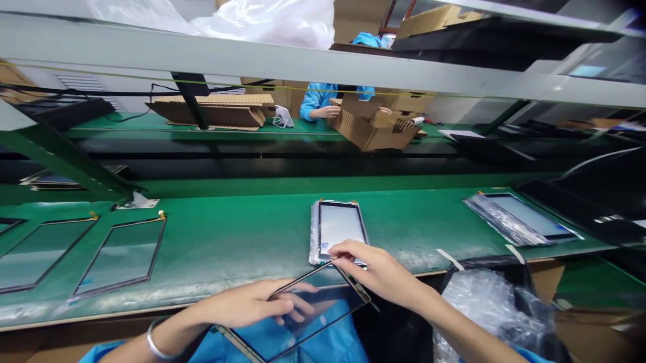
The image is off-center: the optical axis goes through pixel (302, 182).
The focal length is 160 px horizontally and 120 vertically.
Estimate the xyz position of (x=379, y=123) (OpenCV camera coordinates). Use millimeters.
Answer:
(495, -506, 1033)

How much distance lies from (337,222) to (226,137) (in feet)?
3.133

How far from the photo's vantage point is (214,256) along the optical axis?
15.15 inches

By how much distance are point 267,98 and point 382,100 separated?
0.881 metres

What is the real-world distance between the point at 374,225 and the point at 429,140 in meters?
1.167

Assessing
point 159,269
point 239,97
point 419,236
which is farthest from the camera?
point 239,97

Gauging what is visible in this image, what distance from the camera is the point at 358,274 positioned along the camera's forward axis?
212 millimetres

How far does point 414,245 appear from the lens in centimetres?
45.2

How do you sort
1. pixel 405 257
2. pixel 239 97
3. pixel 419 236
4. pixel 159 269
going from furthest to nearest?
pixel 239 97 → pixel 419 236 → pixel 405 257 → pixel 159 269

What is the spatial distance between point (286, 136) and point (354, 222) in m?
0.938

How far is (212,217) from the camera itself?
0.471 metres

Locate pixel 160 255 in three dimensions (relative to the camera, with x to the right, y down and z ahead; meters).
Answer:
(-0.331, 0.227, 0.375)

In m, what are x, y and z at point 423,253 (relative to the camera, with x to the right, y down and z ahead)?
(0.328, 0.256, 0.435)

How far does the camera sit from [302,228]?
45.9 cm

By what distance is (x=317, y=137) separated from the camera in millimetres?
1146

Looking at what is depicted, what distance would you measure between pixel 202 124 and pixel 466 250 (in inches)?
52.04

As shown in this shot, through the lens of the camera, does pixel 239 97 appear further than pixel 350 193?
Yes

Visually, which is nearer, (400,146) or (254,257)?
(254,257)

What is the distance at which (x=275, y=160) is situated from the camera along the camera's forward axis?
1.360 meters

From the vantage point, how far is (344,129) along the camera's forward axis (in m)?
1.022

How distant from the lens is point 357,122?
0.890 metres

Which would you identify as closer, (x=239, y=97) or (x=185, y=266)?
(x=185, y=266)

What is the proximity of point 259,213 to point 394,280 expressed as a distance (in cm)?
38.9
